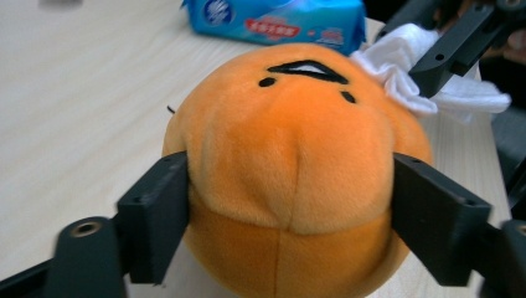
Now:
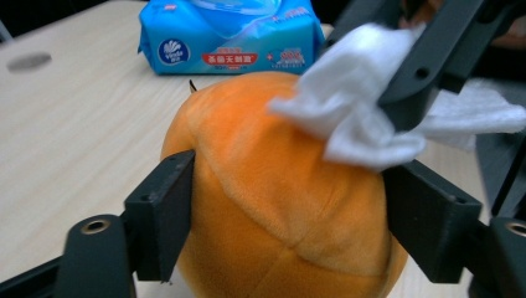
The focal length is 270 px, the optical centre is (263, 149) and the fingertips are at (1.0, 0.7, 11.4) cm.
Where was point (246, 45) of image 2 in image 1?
[291, 17]
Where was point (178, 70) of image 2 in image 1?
[217, 31]
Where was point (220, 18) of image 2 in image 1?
out of view
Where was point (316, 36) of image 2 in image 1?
[359, 23]
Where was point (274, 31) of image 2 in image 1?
[322, 8]
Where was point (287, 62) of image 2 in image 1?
[326, 41]
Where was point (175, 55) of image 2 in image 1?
[218, 16]
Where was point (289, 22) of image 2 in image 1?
[338, 2]
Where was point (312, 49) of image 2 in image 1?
[352, 33]
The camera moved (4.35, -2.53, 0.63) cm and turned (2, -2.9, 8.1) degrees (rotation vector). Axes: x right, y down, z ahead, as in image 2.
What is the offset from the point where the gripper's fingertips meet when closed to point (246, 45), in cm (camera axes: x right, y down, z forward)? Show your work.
Match in image 1: (291, 17)
Lens distortion: small
Without the rotation = (291, 17) rotated by (-2, 2.9, -8.1) degrees = (286, 24)
Parallax in x = 286 - 246 = 40 px
Pixels from centre = 286 - 263 = 23 px
Depth = (focal length * move right - pixels from centre * move ahead) / parallax = (270 * 4.35 - 23 * 0.63) / 40 = (1174.5 - 14.49) / 40 = 1160.01 / 40 = 29.0 cm
Right of the camera = (x - centre x) * depth / focal length = (246 - 263) * 29.0 / 270 = -1.8 cm
Down from the camera = (y - centre y) * depth / focal length = (45 - 149) * 29.0 / 270 = -11.2 cm
From the fingertips = (right, down, depth) - fingertips = (-1.8, -11.2, 29.0) - (1.0, 0.7, 11.4) = (-2.8, -11.9, 17.6) cm
Between the fingers? no
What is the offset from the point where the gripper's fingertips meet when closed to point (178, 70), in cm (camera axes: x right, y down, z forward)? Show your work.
Match in image 1: (217, 31)
Lens distortion: small
Without the rotation = (217, 31) rotated by (-2, 2.9, -8.1) degrees = (216, 49)
Parallax in x = 216 - 178 = 38 px
Pixels from centre = 216 - 263 = -47 px
Depth = (focal length * move right - pixels from centre * move ahead) / parallax = (270 * 4.35 - (-47) * 0.63) / 38 = (1174.5 - (-29.61)) / 38 = 1204.11 / 38 = 31.7 cm
Right of the camera = (x - centre x) * depth / focal length = (178 - 263) * 31.7 / 270 = -10.0 cm
Down from the camera = (y - centre y) * depth / focal length = (70 - 149) * 31.7 / 270 = -9.3 cm
From the fingertips = (right, down, depth) - fingertips = (-10.0, -9.3, 31.7) - (1.0, 0.7, 11.4) = (-11.0, -10.0, 20.3) cm
Between the fingers? no
